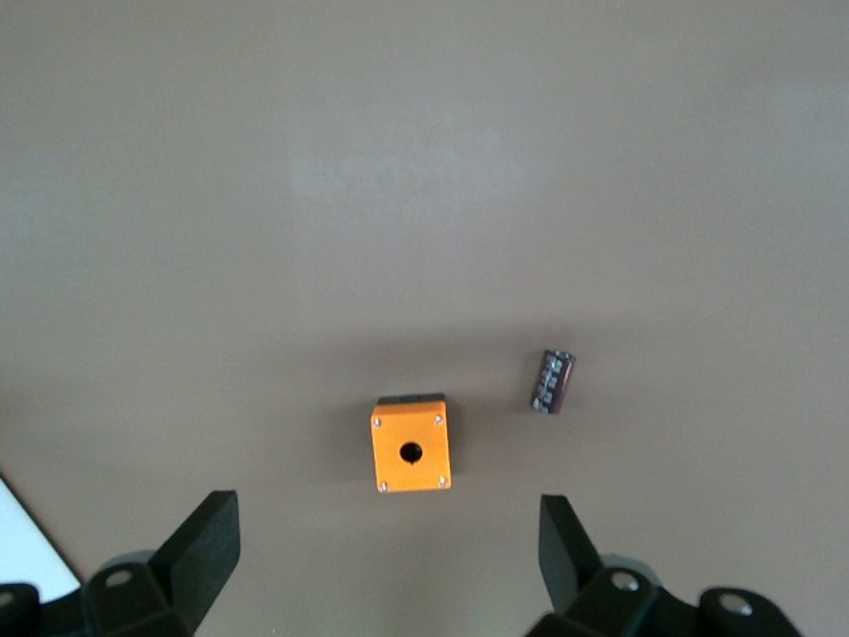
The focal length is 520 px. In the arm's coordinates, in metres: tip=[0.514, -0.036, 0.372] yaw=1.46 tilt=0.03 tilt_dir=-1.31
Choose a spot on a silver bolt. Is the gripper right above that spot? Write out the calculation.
Silver bolt: pixel (732, 603)
Where the gripper would land: (425, 331)
Error right in the picture ≈ 0.070 m
Error up in the picture ≈ 0.015 m, ignoring height (the point only appears below the landing spot because of the viewpoint)
Picture right, in the arm's axes = (cos(yaw), sin(yaw)) = (cos(1.46), sin(1.46)) = (0.111, 0.994)
Picture up, in the arm's axes = (-sin(yaw), cos(yaw)) = (-0.994, 0.111)
Move = error right × picture right + error up × picture up = 0.070 × (0.111, 0.994) + 0.015 × (-0.994, 0.111) = (-0.007, 0.071) m
New position = tip + move = (0.514, -0.036) + (-0.007, 0.071) = (0.507, 0.035) m
Length of the move = √((-0.007)² + 0.071²) = 0.071 m
Lined up (within 0.02 m)? 0.071 ≥ 0.02, so no
